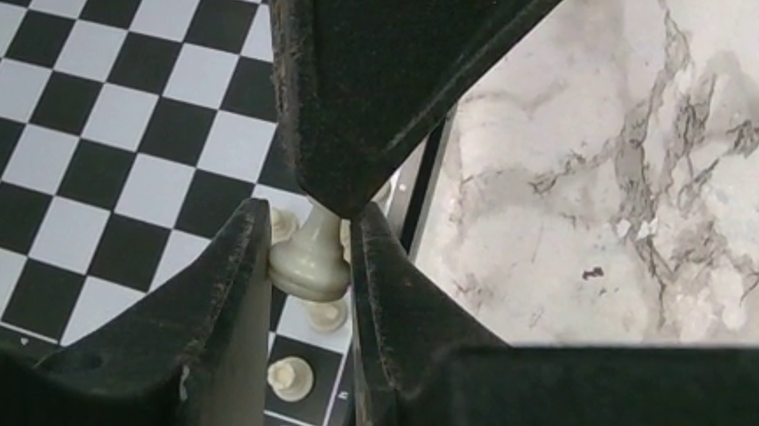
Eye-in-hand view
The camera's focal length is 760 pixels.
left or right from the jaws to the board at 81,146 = Left
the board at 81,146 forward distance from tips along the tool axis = 155 mm
